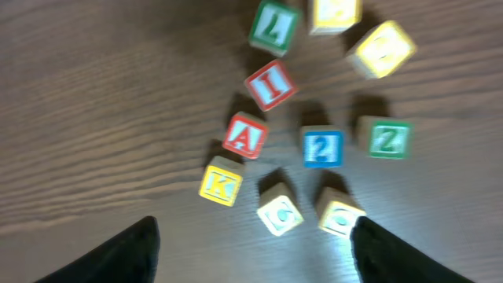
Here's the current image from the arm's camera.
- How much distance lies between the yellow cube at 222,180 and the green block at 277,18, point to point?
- 13.4 cm
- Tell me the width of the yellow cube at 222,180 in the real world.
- 3.2 cm
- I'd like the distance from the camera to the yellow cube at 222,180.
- 21.6 cm
